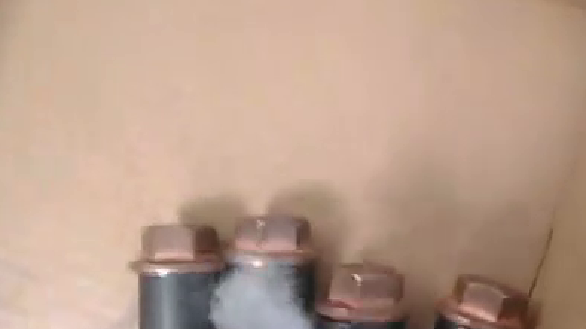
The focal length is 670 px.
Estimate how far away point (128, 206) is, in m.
0.150
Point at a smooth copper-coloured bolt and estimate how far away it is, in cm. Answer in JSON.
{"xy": [484, 305], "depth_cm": 13.6}
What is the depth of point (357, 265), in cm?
14.3
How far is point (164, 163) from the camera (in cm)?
15.0
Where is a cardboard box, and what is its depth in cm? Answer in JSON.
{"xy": [467, 79], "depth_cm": 15.0}
